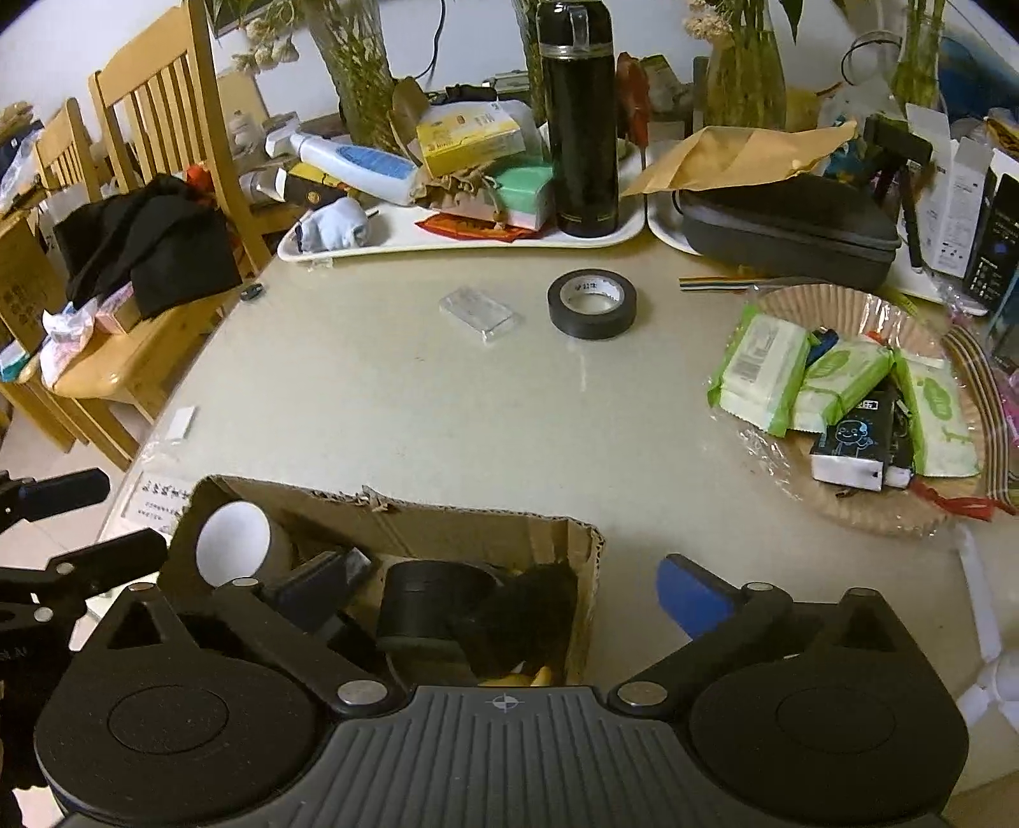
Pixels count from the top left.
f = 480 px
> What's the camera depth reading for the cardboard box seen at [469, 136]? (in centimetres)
39.6 cm
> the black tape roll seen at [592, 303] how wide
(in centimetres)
6.9 cm
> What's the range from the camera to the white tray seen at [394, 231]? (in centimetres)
49.5 cm
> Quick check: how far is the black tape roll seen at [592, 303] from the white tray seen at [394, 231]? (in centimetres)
25.9 cm
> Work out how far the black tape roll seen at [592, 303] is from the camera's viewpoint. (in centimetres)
38.2 cm
